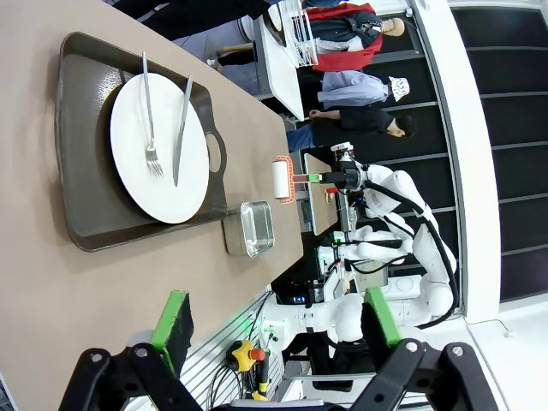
Q1. The surface at (477, 268) is how far from the camera in feet? Just the number.
A1. 13.1

Q2. The surface at (504, 294) is how far from the camera in feet? Just the number.
A2. 13.0

Q3. The surface at (413, 353) is how far from the camera in feet? Just the number.
A3. 0.4

Q4. The surface at (360, 242) is how far from the camera in feet? Just the number.
A4. 6.9

Q5. The surface at (352, 62) is how far from the camera in feet? Just the number.
A5. 6.7

Q6. The surface at (25, 240) is how far from the camera in feet? Just the number.
A6. 0.8

